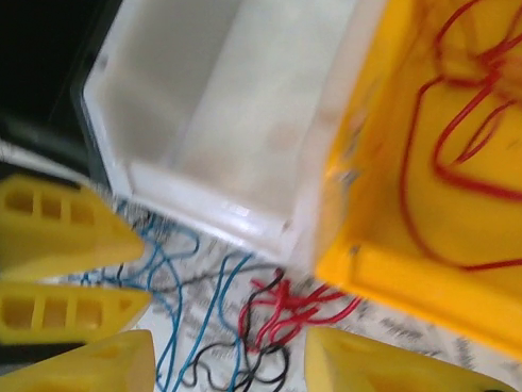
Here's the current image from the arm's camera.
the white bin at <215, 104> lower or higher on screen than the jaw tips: higher
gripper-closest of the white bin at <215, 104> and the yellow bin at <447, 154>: yellow bin
